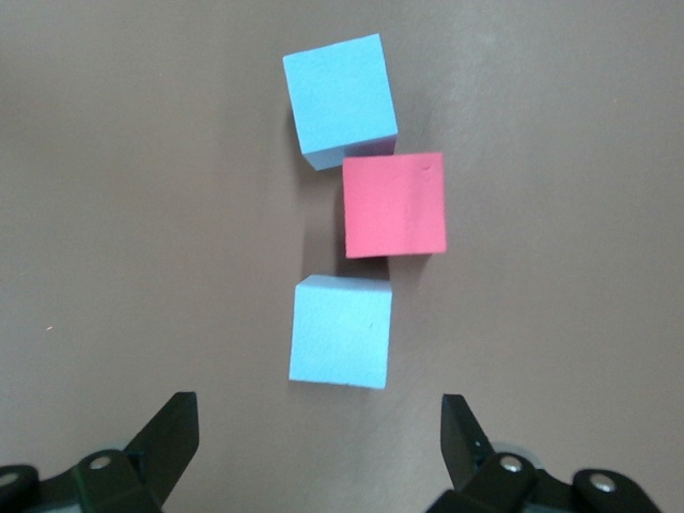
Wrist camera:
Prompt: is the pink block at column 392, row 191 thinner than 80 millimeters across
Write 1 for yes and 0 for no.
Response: 1

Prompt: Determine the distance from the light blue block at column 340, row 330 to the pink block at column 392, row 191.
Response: 89 millimeters

